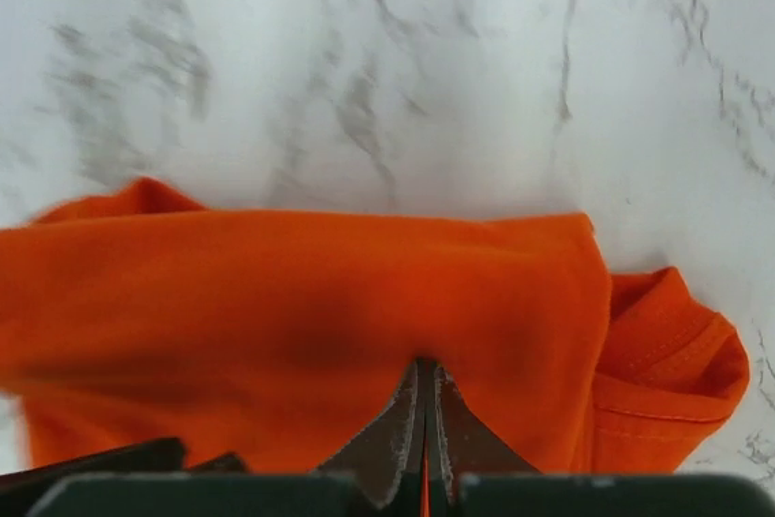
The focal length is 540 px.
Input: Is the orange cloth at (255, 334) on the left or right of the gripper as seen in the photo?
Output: left
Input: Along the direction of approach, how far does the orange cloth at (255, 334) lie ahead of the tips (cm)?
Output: 1.0
